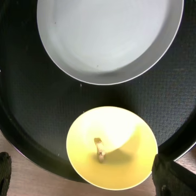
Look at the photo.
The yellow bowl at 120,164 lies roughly 197 mm from the fingertips.
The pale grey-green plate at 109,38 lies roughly 199 mm from the fingertips.
